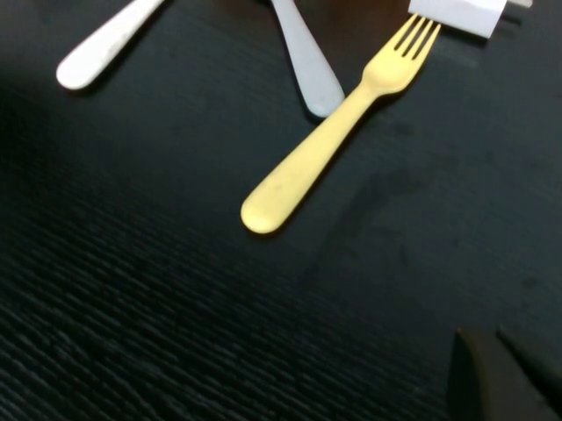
1. What's the depth of the spot at x=265, y=179 in this frame?
1) 169 mm
2) 287 mm
2
2. What's the depth of the spot at x=183, y=156 in this frame?
1) 923 mm
2) 523 mm
3) 1626 mm
4) 297 mm
4
3. What's the depth of the spot at x=463, y=168 in this frame?
1) 295 mm
2) 164 mm
1
4. What's the depth of the spot at x=542, y=232 in this frame?
1) 280 mm
2) 507 mm
1
5. What's the depth of the spot at x=67, y=236 in this frame?
1) 277 mm
2) 139 mm
1
6. What's the depth of the spot at x=169, y=75 in this frame?
1) 152 mm
2) 320 mm
3) 72 mm
4) 34 mm
2
7. what depth is the spot at x=379, y=117 at
1) 69 mm
2) 309 mm
3) 147 mm
2
